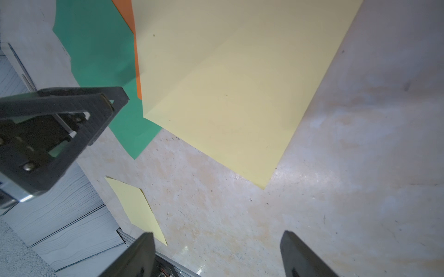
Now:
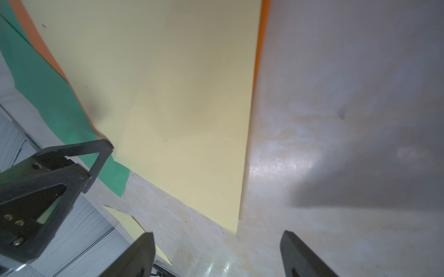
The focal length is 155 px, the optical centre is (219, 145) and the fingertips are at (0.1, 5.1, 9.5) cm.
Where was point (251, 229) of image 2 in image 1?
[285, 195]
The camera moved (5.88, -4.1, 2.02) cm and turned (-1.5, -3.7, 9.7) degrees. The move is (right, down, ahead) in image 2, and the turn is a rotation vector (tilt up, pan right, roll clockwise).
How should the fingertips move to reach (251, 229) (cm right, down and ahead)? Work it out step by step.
Match in image 1: (285, 195)
Lens distortion: small
Without the rotation = (285, 195) rotated by (1.5, 3.7, -9.7) degrees = (304, 179)
Disparity in x = 304 - 251 = 53 px
Pixels from centre = 304 - 219 = 85 px
Depth = (focal length · move right - pixels from centre · move ahead) / disparity = (155 · 5.88 - 85 · 2.02) / 53 = (911.4 - 171.7) / 53 = 739.7 / 53 = 14.0 cm
Right of the camera ≈ 2.9 cm
Down from the camera ≈ 7.1 cm
Offset = (right, down, depth) - fingertips = (2.9, 7.1, 14.0) - (0.1, 5.1, 9.5) = (2.8, 2.0, 4.5) cm
Would closing now pinch that exact spot? no
